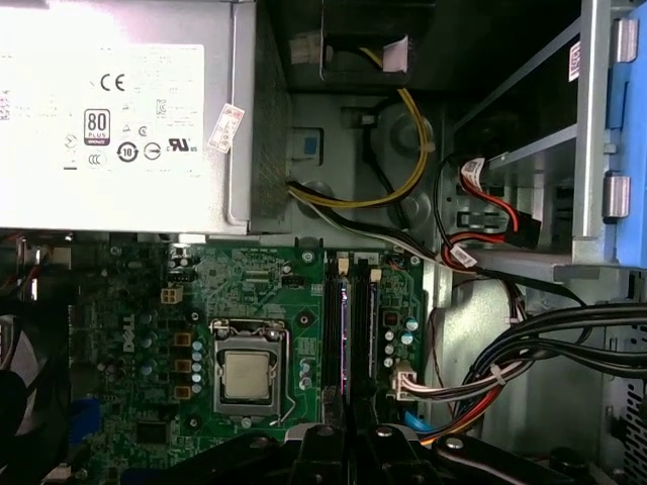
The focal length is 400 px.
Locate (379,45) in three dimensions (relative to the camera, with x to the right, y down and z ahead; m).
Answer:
(0.019, -0.068, 0.134)

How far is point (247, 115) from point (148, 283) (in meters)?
0.19

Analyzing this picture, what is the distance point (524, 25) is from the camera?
15.1 centimetres

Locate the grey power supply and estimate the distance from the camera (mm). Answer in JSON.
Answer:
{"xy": [112, 112], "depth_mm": 130}

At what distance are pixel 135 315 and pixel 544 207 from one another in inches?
11.51

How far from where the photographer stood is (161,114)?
0.13 m

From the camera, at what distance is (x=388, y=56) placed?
0.13 metres

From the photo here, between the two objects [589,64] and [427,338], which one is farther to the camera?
[427,338]

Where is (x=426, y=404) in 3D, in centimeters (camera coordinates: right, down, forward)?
(7.1, 10.7, 27.2)

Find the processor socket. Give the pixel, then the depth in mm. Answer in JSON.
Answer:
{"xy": [249, 374], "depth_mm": 270}

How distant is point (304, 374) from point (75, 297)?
0.501 feet

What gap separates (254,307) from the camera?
27.4cm

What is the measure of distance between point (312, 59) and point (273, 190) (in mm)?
68

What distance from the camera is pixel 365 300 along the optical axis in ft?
0.86

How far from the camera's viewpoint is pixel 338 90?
0.905ft

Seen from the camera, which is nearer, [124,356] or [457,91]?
[457,91]

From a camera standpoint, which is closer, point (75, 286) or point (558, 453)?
point (75, 286)

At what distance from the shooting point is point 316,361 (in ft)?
0.90

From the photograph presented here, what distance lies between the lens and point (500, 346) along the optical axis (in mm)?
223
